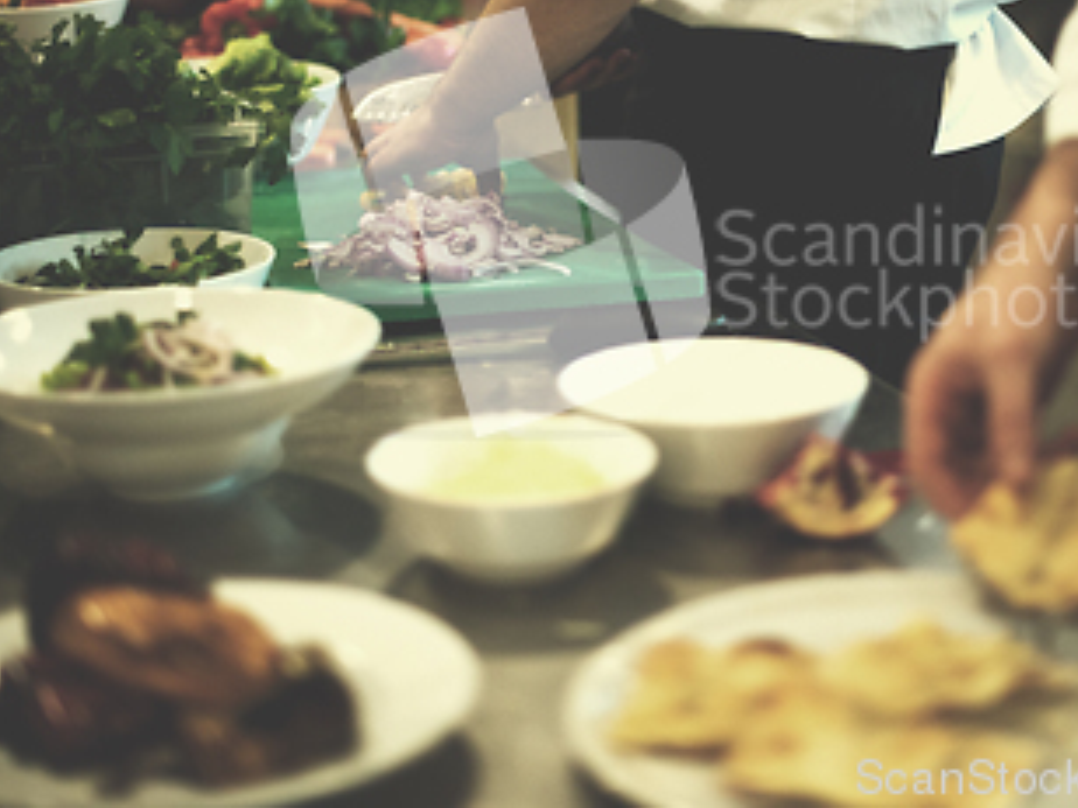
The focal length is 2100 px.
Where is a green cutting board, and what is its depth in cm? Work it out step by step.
Position in the image: (495, 292)
Endpoints: (253, 232), (705, 278)
Size in the image = √((705 − 253)² + (278 − 232)²) = 454 px
Real size ≈ 28.4 cm
Distance from the camera = focal length × real size ÷ size in the image = 2100 × 28.4 ÷ 454 = 131.4 cm
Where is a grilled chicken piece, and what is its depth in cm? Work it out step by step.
Position in the image: (169, 645)
Endpoints: (54, 617), (278, 673)
Size in the image = √((278 − 54)² + (673 − 617)²) = 231 px
Real size ≈ 8.6 cm
Distance from the camera = focal length × real size ÷ size in the image = 2100 × 8.6 ÷ 231 = 78.2 cm
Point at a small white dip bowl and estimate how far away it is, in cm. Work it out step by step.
Position in the image: (719, 407)
Endpoints: (561, 393), (855, 407)
Size in the image = √((855 − 561)² + (407 − 393)²) = 294 px
Real size ≈ 14.3 cm
Distance from the camera = focal length × real size ÷ size in the image = 2100 × 14.3 ÷ 294 = 102.1 cm
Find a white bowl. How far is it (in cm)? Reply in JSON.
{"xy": [166, 414], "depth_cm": 94.5}
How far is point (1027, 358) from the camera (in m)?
0.85
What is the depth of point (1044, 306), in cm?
88.3
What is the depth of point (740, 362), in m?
1.07
